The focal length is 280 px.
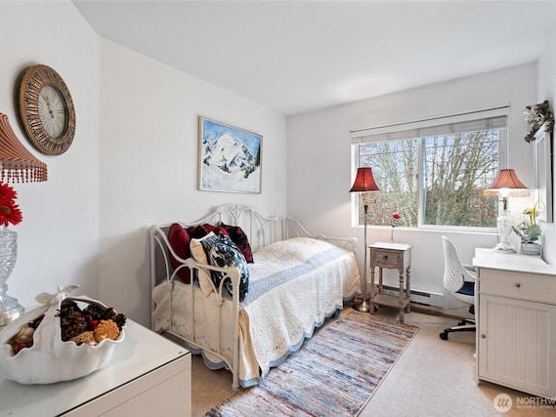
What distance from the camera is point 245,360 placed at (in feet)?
5.77

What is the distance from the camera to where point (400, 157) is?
3.35 m

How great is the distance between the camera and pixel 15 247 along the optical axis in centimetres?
116

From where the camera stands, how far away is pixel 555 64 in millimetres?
1945

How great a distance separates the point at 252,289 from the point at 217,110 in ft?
6.44

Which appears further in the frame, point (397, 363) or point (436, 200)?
point (436, 200)

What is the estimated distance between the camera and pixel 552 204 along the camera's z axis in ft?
6.35

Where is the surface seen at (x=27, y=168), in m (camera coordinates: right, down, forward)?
(-1.09, -0.17, 1.19)

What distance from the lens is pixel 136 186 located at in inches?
89.6

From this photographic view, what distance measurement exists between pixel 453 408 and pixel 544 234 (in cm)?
149

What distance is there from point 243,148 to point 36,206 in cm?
214

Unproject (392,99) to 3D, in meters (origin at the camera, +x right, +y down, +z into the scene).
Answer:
(1.30, -1.25, 3.24)

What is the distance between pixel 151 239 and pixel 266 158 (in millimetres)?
1887

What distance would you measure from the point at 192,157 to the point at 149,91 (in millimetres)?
672

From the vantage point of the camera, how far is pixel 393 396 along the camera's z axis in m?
1.76

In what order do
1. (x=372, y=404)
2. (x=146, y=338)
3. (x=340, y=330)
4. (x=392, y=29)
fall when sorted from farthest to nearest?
(x=340, y=330) → (x=392, y=29) → (x=372, y=404) → (x=146, y=338)

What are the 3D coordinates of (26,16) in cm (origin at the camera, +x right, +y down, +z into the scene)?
(-132, -101, 143)

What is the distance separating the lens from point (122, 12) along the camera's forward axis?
1791 millimetres

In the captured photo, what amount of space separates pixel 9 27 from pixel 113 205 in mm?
1162

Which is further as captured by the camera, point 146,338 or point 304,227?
point 304,227

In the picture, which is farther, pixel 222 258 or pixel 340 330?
pixel 340 330

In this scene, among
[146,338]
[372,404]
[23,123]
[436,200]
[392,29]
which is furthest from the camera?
[436,200]

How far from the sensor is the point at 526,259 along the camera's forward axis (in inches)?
81.5
